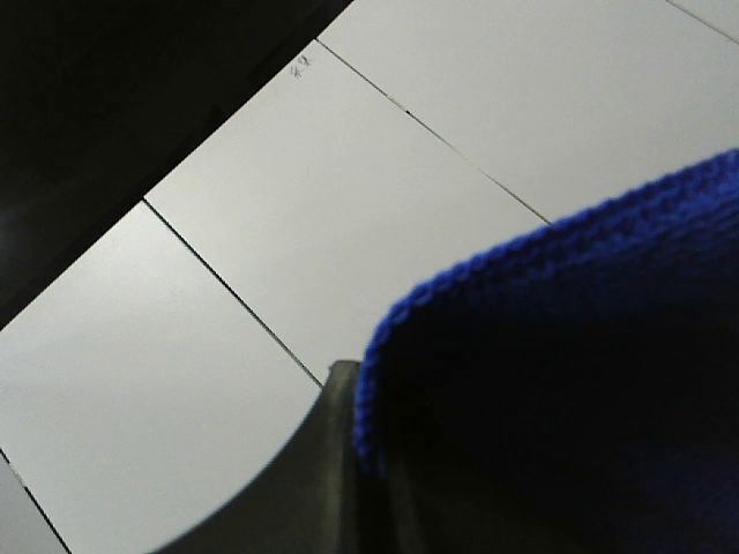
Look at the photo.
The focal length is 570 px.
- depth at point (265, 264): 0.836 meters.
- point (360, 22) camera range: 0.951 meters.
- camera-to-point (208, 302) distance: 0.830 meters.
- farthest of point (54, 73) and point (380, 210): Point (54, 73).
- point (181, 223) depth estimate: 0.879 meters.
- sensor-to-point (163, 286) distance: 0.849 meters.
